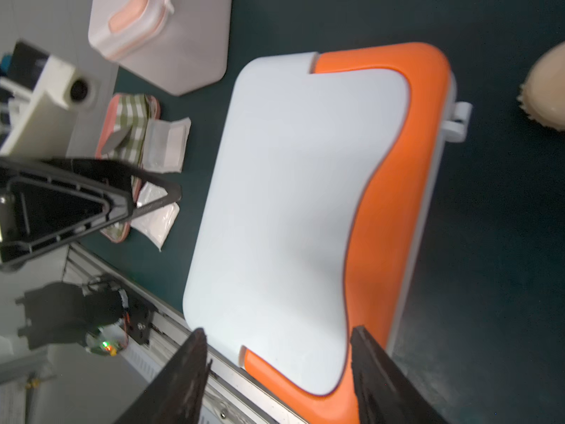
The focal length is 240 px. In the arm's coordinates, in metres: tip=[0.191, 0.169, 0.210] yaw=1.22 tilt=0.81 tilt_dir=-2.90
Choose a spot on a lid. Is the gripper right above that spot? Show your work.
Lid: at (125, 22)
Going straight down, the gripper lands at: (317, 317)
Error right in the picture ≈ -0.254 m
Error up in the picture ≈ 0.310 m
Picture right, in the arm's axes = (cos(yaw), sin(yaw)) = (cos(1.22), sin(1.22)) = (0.344, 0.939)
Picture up, in the arm's axes = (-sin(yaw), cos(yaw)) = (-0.939, 0.344)
Move = error right * picture right + error up * picture up = -0.254 * (0.344, 0.939) + 0.310 * (-0.939, 0.344) = (-0.378, -0.132) m
New position = tip + move = (0.191, 0.169) + (-0.378, -0.132) = (-0.187, 0.037) m
Distance to move = sqrt((-0.378)^2 + (-0.132)^2) = 0.400 m
Lined up (within 0.02 m)? 0.400 >= 0.02, so no
